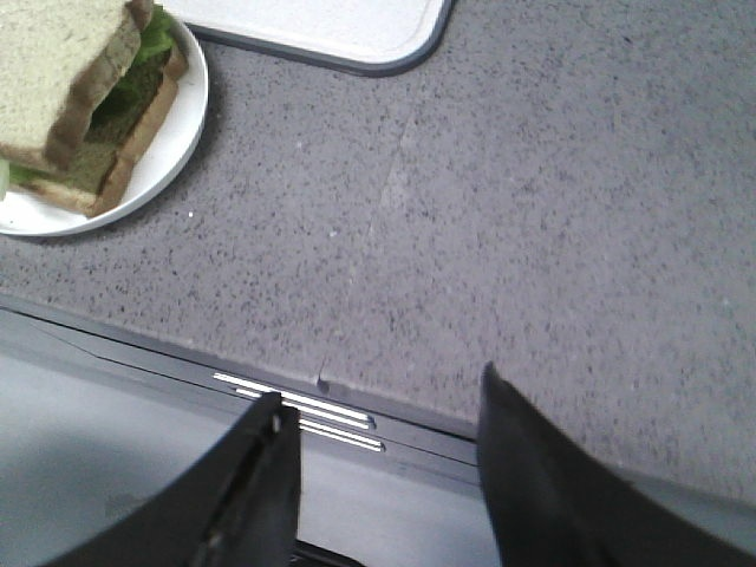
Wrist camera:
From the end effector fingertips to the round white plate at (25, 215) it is 32.7 cm.
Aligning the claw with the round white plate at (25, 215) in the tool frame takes 21.6 cm to the left and 2.3 cm down.
